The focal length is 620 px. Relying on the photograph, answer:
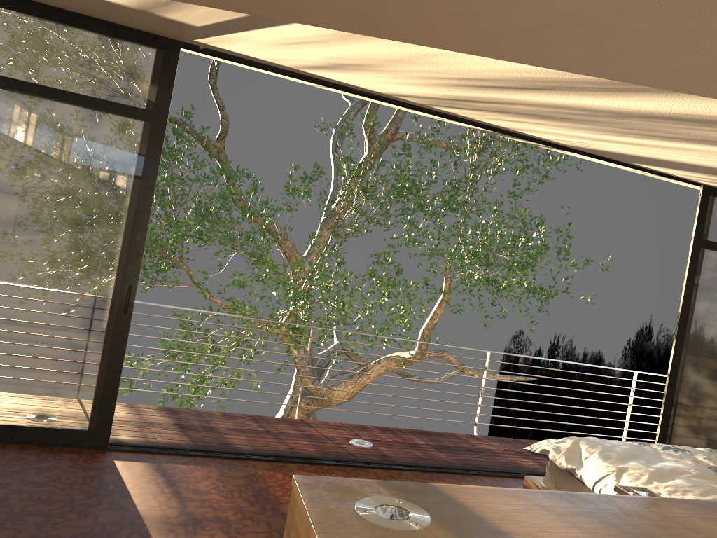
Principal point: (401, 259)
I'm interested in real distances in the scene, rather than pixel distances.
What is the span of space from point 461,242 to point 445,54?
19.7 feet

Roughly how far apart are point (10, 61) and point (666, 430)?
522cm

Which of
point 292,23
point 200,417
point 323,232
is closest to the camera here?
point 292,23

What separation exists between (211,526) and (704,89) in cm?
282

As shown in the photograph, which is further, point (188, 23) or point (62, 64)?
point (62, 64)

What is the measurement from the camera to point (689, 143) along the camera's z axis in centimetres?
298

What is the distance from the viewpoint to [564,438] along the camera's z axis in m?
3.71

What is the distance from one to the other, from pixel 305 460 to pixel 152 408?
4.45ft

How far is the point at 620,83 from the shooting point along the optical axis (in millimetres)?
2038

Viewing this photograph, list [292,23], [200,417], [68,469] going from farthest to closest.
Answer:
[200,417]
[68,469]
[292,23]

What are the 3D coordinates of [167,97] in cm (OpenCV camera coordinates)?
(-140, -98, 371)

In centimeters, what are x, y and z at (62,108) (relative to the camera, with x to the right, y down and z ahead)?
(-194, -87, 354)

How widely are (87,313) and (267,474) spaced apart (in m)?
1.44

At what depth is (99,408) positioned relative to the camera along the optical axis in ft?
12.1

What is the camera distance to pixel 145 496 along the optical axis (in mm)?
3193

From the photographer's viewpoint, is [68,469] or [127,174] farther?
[127,174]

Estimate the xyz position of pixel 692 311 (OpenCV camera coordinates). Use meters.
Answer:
(2.36, 0.42, 5.04)

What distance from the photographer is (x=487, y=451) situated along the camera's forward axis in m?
5.13

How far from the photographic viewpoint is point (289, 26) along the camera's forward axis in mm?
2423

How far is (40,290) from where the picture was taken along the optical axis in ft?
11.7

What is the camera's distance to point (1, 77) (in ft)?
11.3

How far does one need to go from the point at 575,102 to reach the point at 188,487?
9.22 feet

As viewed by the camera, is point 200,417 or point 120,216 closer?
point 120,216
